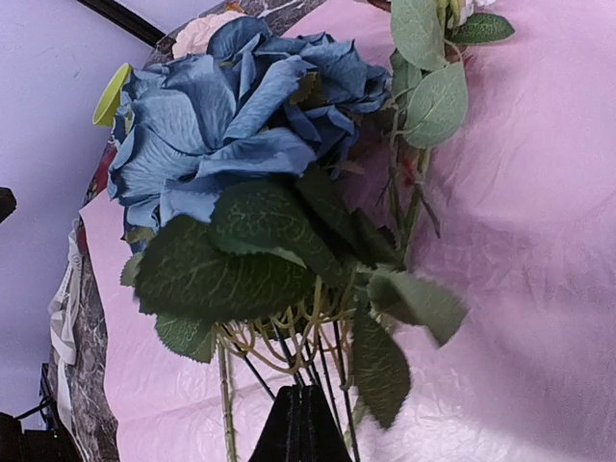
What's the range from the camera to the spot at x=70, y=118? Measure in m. Close to 0.495 metres.
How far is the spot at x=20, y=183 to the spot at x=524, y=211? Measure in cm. Somewhere around 68.1 centimetres.
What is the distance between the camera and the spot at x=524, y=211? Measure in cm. Close to 12.2 centimetres.
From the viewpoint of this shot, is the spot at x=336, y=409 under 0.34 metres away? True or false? True
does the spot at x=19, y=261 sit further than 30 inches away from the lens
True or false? False
